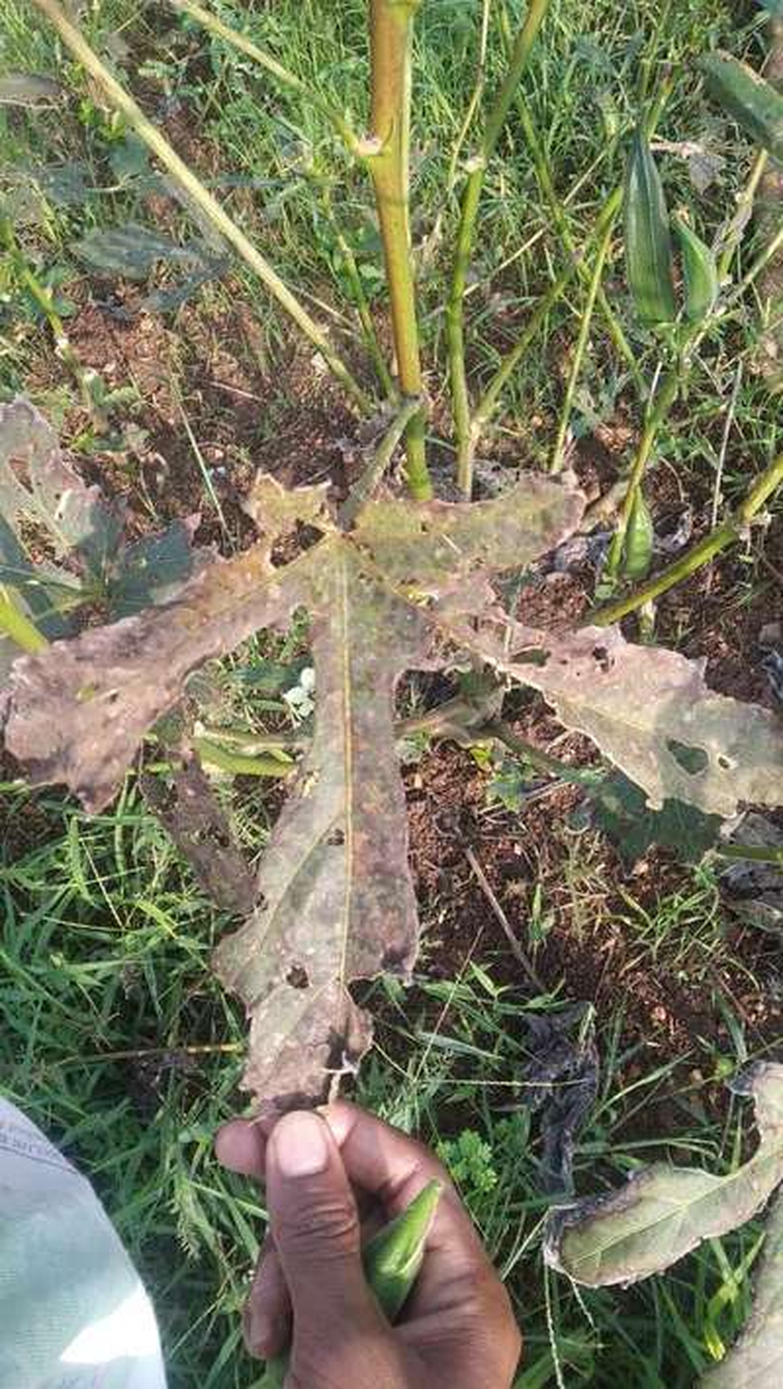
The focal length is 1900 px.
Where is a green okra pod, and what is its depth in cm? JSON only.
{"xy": [648, 237], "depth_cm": 106.7}
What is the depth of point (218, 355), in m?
1.604
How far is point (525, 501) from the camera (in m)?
0.949
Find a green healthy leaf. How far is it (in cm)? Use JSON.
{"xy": [145, 253], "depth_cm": 136.5}
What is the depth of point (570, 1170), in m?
1.301
